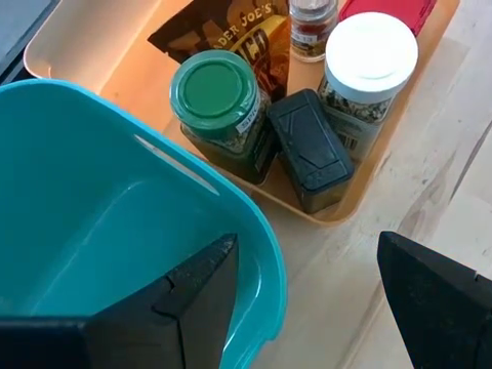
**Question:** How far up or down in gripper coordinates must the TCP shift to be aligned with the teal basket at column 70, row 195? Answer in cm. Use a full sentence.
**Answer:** The TCP, moving up or down in the gripper frame to center on the teal basket at column 70, row 195, needs to go 3.2 centimeters down.

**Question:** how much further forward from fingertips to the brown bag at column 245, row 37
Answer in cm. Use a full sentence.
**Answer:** The brown bag at column 245, row 37 lies ahead of the gripper tips, along the gripper axis, by 11.8 centimeters.

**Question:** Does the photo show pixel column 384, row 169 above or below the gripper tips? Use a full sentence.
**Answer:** In the photo, pixel column 384, row 169 is above the gripper tips.

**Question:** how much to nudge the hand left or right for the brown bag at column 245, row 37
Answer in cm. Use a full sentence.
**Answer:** To line the gripper up with the brown bag at column 245, row 37, it needs to move 3.0 centimeters left.

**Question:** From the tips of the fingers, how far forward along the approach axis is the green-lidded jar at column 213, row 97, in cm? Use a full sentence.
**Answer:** The green-lidded jar at column 213, row 97 lies ahead of the gripper tips, along the gripper axis, by 7.3 centimeters.

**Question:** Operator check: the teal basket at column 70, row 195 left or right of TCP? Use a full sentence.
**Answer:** Compared with the jaws, the teal basket at column 70, row 195 is off to the left.

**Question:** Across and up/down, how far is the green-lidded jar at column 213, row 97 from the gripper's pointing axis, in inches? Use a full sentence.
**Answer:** The in-plane displacement from the gripper axis to the green-lidded jar at column 213, row 97 amounts to 1.7 inches left and 1.6 inches up.

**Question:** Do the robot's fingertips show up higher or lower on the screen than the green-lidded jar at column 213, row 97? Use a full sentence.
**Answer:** In the picture, the robot's fingertips appear lower than the green-lidded jar at column 213, row 97.

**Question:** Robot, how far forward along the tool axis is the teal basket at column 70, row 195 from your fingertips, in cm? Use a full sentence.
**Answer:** To be level with the teal basket at column 70, row 195, the gripper must still advance 12.6 centimeters.

